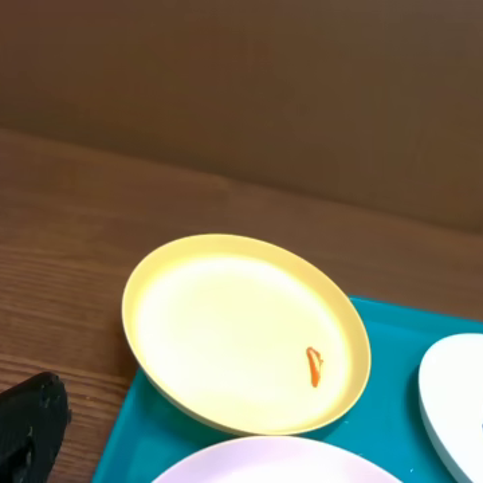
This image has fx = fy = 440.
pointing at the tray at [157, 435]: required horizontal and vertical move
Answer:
7.0 cm to the left and 14.4 cm down
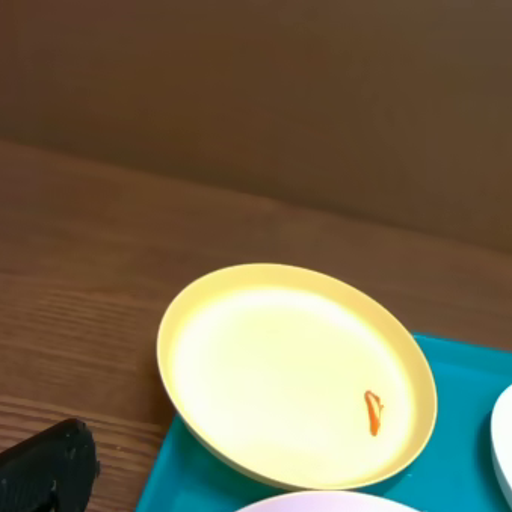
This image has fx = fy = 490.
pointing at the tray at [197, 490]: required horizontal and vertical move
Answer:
7.0 cm to the left and 14.4 cm down
